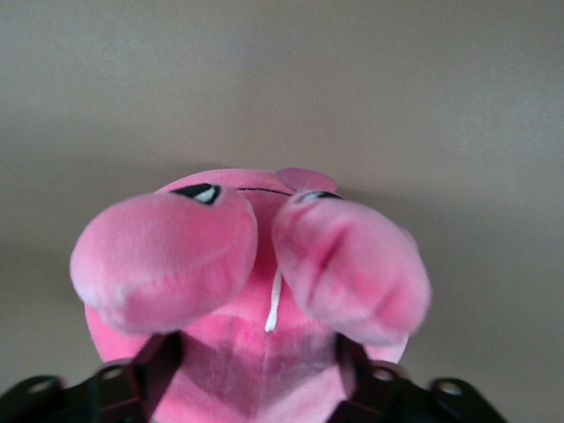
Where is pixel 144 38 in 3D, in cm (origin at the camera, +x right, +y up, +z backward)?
(-9.4, 11.7, -22.7)

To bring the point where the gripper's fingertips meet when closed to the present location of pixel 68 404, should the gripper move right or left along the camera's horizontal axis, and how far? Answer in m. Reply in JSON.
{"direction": "left", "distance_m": 0.055}

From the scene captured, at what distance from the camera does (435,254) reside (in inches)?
10.36

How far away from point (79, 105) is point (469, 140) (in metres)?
0.28

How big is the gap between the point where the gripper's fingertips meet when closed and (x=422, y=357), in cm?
18.7

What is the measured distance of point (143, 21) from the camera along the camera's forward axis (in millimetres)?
225

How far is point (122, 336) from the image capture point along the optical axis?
0.16 m

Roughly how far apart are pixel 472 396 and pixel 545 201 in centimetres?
21.7

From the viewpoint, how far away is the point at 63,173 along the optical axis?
0.818ft

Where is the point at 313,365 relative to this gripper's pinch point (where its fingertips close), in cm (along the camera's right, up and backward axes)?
(2.3, -0.4, 2.1)

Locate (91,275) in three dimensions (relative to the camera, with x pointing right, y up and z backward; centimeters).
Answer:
(-4.5, -1.5, -7.9)

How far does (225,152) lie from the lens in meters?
0.24

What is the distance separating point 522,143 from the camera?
0.796ft

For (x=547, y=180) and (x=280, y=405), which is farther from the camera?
(x=547, y=180)

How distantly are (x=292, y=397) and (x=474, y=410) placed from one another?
77mm

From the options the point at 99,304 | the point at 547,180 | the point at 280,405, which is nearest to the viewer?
the point at 99,304

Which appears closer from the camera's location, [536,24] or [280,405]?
[280,405]

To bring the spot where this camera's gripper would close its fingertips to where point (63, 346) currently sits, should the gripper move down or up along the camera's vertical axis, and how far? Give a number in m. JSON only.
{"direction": "down", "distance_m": 0.053}

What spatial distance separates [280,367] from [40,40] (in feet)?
0.85

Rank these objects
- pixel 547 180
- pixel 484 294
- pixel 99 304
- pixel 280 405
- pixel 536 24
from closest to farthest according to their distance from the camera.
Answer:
pixel 99 304 < pixel 280 405 < pixel 536 24 < pixel 547 180 < pixel 484 294

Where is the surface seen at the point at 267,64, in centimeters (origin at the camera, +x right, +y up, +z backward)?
(-1.1, 10.1, -23.1)

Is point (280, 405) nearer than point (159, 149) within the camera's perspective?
Yes

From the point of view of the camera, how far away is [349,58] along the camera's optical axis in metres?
0.23

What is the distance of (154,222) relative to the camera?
86mm

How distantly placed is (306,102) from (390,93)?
5.9 centimetres

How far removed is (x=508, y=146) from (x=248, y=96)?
0.623 feet

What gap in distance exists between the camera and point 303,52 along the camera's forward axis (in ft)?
0.75
